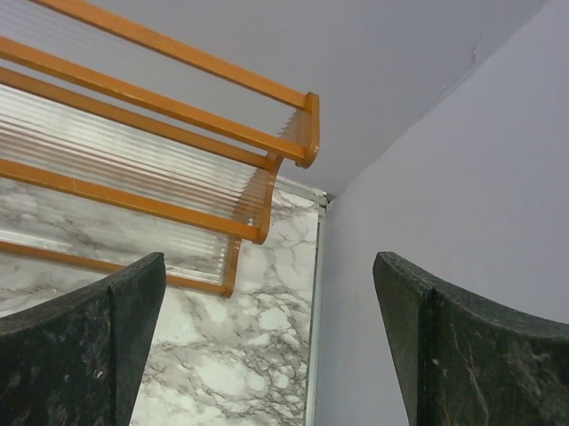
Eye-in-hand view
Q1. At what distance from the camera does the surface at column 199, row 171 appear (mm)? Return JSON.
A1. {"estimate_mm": 669}

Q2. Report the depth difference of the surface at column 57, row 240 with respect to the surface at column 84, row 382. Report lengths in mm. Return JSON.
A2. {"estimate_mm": 425}

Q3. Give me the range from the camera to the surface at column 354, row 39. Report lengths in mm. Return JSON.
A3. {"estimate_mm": 498}

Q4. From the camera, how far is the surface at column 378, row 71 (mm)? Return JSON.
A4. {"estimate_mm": 535}

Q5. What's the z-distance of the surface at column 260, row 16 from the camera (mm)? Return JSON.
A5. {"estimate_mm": 484}

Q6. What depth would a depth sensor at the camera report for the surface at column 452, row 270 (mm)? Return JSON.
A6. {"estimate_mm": 438}

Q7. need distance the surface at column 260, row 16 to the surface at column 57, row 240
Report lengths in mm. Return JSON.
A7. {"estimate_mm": 437}

